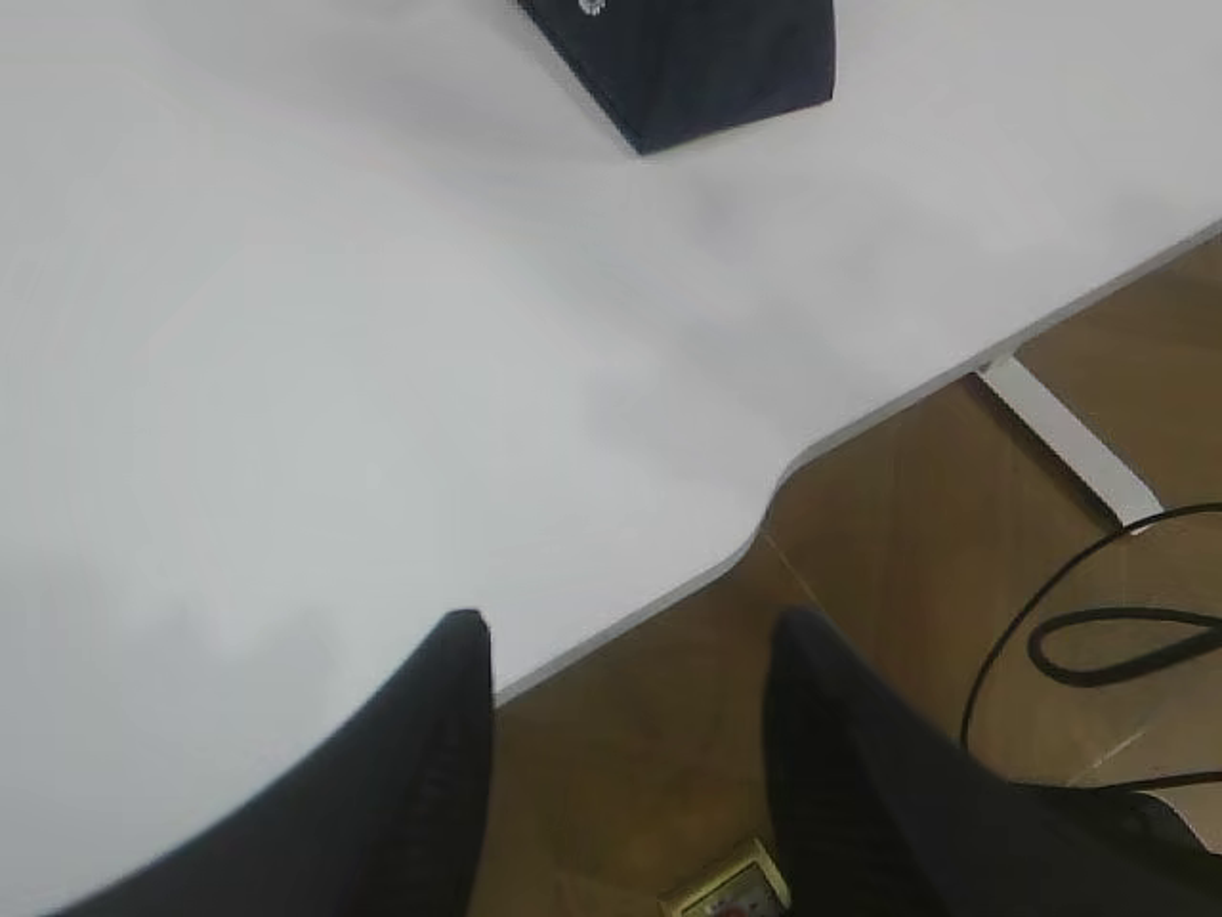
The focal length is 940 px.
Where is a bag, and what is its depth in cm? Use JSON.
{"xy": [680, 71], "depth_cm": 48.7}
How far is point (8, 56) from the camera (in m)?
0.556
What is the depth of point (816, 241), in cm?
48.1
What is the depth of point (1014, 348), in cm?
46.7
